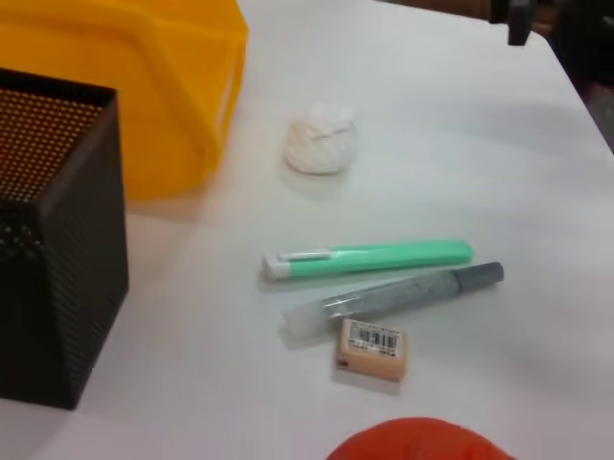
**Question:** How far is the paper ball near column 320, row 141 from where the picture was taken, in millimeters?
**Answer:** 420 millimeters

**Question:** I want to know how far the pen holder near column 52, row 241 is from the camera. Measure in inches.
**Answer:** 7.4 inches

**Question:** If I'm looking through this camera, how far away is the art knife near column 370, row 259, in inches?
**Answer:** 12.4 inches

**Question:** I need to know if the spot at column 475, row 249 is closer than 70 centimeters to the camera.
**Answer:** Yes

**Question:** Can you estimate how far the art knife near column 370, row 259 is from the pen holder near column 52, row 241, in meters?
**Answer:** 0.172 meters

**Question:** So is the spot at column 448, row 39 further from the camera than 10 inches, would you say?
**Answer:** Yes

